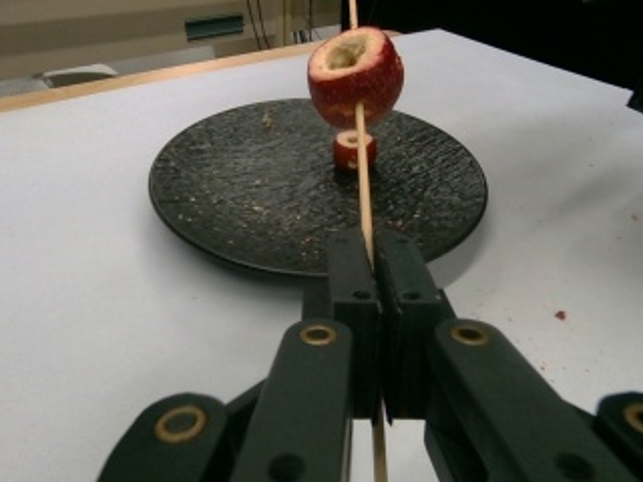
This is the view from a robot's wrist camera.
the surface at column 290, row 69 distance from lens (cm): 48
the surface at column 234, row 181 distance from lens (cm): 28
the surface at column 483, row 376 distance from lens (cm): 6
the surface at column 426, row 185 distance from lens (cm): 28
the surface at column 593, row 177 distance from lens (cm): 32
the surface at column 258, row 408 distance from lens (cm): 6
